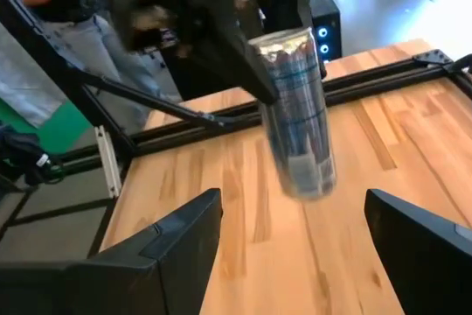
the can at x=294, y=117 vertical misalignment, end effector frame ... up by 1 centimetre
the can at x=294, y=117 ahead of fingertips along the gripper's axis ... 11 centimetres
